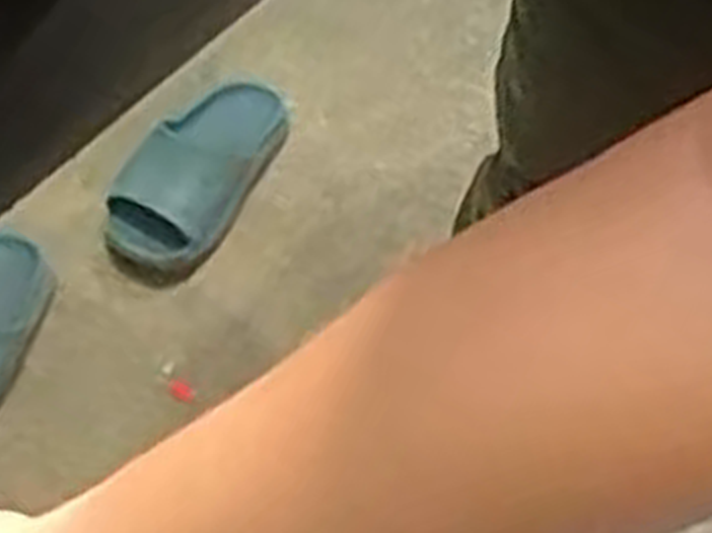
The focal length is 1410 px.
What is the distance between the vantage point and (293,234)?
4.463 feet

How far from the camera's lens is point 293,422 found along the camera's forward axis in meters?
0.362

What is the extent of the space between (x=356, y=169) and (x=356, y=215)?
60 millimetres

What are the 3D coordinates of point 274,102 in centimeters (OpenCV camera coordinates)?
(-8.2, -16.7, 143.8)

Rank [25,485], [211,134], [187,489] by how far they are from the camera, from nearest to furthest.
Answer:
[187,489] < [25,485] < [211,134]

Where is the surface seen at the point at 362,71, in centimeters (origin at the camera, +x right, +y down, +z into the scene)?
(0.7, -21.3, 153.6)

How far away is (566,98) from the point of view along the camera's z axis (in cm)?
65.5

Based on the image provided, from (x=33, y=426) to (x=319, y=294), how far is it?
286mm

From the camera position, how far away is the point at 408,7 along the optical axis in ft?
5.239

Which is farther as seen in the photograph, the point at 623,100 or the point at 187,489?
the point at 623,100

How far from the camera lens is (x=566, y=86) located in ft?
2.148

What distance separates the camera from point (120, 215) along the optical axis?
1283 mm

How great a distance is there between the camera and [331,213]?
54.31 inches

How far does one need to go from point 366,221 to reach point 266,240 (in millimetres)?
102

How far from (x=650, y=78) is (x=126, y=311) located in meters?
0.776

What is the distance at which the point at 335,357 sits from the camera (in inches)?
14.23

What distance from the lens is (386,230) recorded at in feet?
4.543

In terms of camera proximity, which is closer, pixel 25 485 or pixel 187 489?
pixel 187 489

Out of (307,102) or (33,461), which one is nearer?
(33,461)

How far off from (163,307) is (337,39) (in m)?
0.422

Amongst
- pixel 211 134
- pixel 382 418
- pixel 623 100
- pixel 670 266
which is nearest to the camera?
pixel 670 266

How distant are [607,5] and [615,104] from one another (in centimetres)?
4.9

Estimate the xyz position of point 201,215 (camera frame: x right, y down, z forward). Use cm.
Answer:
(-14.3, -4.7, 132.2)
